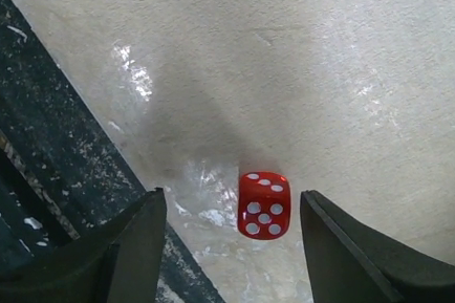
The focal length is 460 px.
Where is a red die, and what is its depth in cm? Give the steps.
Pixel: (263, 188)
Endpoints: (264, 172), (264, 239)
Apparent size = 239 - 172 = 67 px
Actual size ≈ 2.2 cm
Distance from the camera = focal length · actual size / apparent size = 460 · 2.2 / 67 = 15.1 cm
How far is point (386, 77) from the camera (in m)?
0.155
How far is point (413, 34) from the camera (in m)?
0.151
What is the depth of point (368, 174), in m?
0.165
